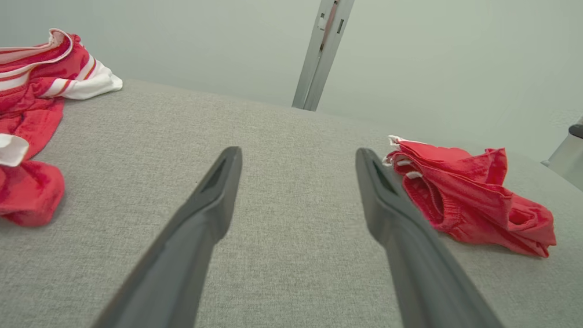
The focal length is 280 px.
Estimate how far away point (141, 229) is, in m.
0.215
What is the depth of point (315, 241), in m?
0.245
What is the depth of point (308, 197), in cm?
28.8
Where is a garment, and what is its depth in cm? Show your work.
Location: (473, 210)
Endpoints: (462, 241), (479, 155)
Apparent span = √((479 - 462)² + (241 - 155)²) = 88 px
Actual span ≈ 9.2 cm
Depth = focal length × actual span / apparent span = 280 × 9.2 / 88 = 29.3 cm
